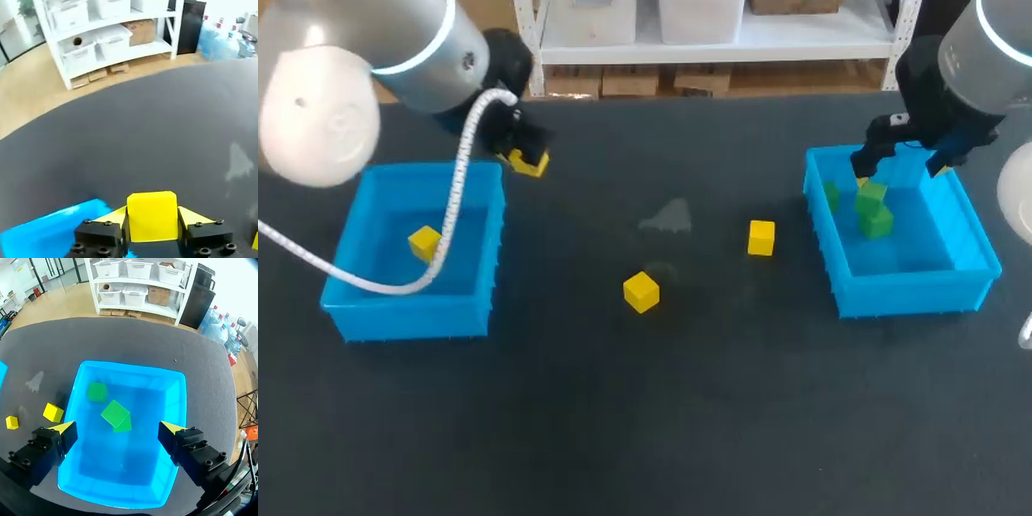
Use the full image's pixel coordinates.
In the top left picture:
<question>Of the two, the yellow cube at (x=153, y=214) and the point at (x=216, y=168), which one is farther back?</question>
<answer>the point at (x=216, y=168)</answer>
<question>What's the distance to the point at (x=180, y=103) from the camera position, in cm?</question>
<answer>29.6 cm</answer>
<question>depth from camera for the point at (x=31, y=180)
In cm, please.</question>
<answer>23.9 cm</answer>
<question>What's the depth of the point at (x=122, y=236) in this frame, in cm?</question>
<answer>7.9 cm</answer>
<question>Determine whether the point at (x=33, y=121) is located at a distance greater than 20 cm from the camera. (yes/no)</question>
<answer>yes</answer>
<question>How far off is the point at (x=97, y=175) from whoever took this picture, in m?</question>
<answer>0.234 m</answer>
